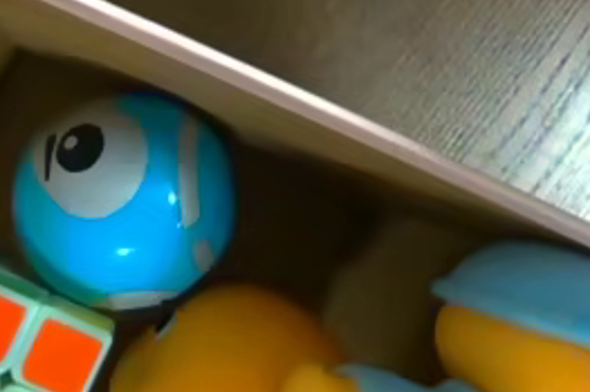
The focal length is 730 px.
Would turning the camera right swing it away from or toward the blue toy near [122, 178]? -> away from
Reading the picture as a north-up map, is the orange toy near [207, 368] further north than the blue toy near [122, 178]? -> no
If someone viewed this photo upside down, would the blue toy near [122, 178] look higher than the orange toy near [207, 368] to them? -> no
